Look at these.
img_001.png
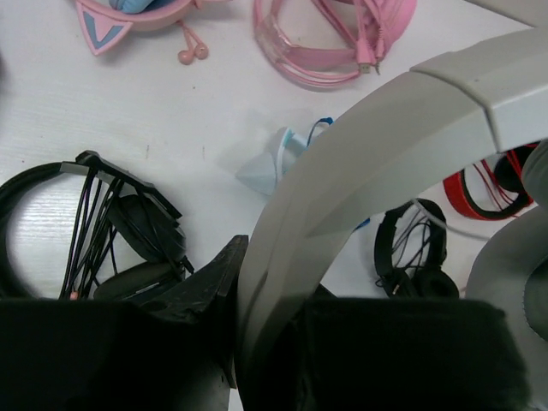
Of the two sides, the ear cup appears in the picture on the left.
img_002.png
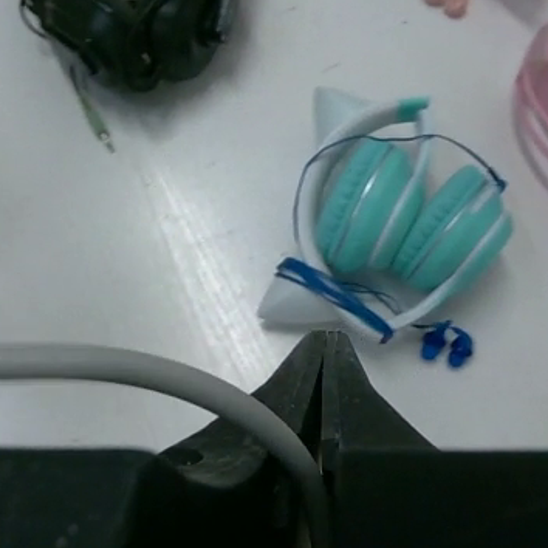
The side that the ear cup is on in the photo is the right.
